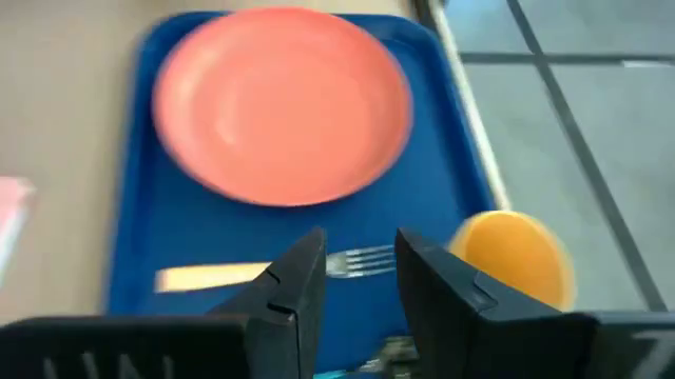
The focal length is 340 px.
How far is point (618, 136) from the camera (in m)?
1.497
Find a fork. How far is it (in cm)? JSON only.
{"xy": [369, 261], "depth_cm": 32.0}
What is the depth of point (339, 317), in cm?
29.6
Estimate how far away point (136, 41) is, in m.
0.393
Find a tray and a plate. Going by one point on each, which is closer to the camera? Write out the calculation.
Tray: pixel (184, 226), depth ≈ 31.2 cm
Plate: pixel (282, 105), depth ≈ 37.9 cm
Comparison: 31.2 < 37.9
Answer: tray
